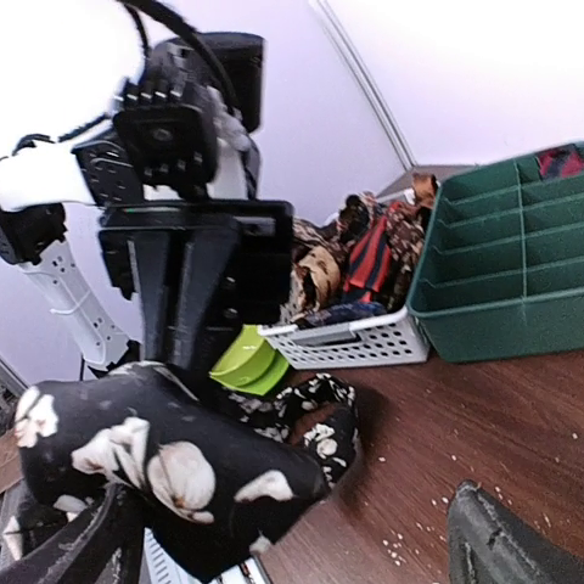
If someone blew on the green compartment tray at (x=523, y=243) from the side facing away from the middle of the photo, which way would it drift in the image, right or left? left
Which way, right or left, is the correct direction to pan the camera to centre the green compartment tray at (x=523, y=243)? right
